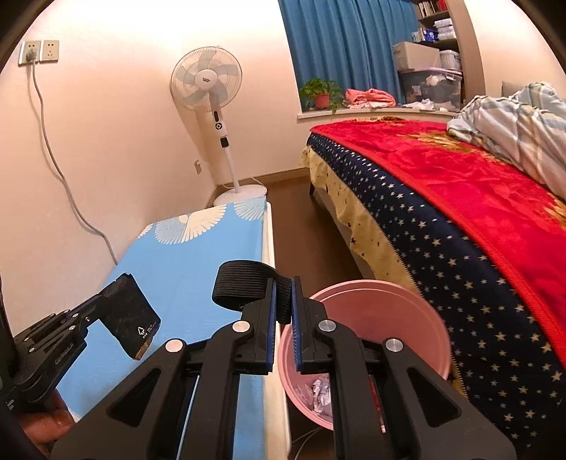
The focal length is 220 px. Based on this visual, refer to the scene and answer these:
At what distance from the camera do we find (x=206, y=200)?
4.696ft

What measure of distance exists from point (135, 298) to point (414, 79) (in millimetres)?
2642

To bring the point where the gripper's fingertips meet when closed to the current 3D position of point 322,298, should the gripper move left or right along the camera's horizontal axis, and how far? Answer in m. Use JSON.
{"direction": "right", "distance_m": 0.064}

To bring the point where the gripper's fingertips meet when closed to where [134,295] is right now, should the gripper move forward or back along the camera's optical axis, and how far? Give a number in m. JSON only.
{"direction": "forward", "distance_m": 0.070}

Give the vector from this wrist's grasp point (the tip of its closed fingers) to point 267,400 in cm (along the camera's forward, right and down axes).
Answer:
(7.4, -2.0, 16.4)

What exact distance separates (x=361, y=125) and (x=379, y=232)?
26.50 inches

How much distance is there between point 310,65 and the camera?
1.73 m

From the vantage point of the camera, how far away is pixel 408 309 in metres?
0.31

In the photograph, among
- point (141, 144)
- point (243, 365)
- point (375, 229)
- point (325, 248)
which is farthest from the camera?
point (325, 248)

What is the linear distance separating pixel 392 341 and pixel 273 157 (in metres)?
1.68

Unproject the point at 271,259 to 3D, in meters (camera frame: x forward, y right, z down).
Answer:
(0.435, -0.023, 0.054)

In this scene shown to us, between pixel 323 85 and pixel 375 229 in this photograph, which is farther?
pixel 323 85

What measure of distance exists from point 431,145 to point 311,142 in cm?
66.3

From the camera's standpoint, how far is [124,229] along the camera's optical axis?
22.62 inches

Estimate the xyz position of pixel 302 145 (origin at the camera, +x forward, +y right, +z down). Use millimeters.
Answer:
(1596, 155, -676)

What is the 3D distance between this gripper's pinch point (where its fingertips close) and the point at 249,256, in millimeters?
322

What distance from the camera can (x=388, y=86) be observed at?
179.7cm

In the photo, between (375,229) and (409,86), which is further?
(409,86)

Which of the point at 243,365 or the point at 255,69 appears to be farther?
the point at 255,69

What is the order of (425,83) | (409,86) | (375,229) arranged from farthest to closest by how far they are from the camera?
(409,86) → (425,83) → (375,229)

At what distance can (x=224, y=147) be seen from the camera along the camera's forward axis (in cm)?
134.3

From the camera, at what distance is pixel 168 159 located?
3.120 ft

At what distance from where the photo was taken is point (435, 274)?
0.833ft

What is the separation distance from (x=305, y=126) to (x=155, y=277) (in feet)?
4.88

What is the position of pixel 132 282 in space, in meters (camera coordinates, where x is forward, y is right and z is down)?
(0.202, -0.173, 0.058)

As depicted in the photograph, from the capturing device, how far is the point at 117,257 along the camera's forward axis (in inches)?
20.51

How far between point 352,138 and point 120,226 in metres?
0.81
